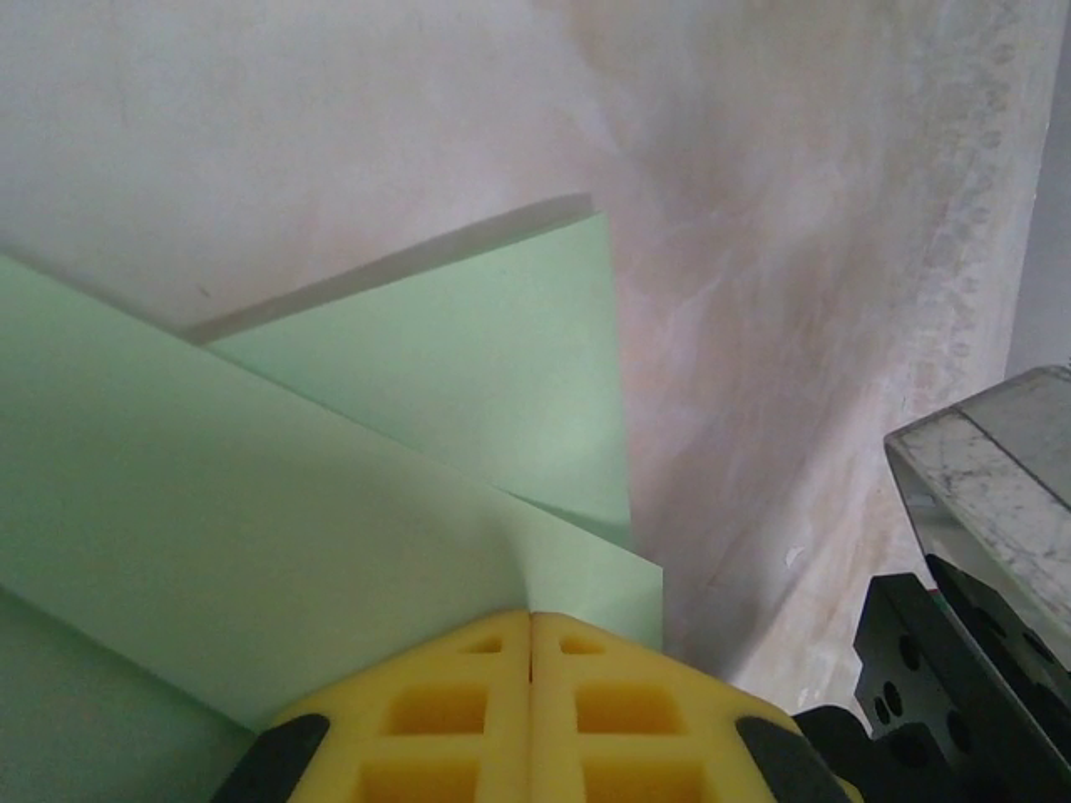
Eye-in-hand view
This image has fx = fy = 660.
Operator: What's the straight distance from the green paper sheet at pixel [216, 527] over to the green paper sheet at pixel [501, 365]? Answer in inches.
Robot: 1.5
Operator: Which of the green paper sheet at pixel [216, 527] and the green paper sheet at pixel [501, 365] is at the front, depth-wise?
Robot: green paper sheet at pixel [216, 527]
